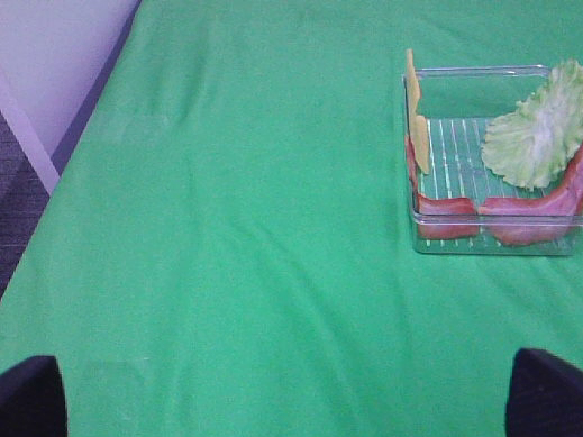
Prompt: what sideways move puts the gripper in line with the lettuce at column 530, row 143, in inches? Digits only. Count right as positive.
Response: +8.5

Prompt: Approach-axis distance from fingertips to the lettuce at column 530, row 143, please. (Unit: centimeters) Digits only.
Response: 37.6

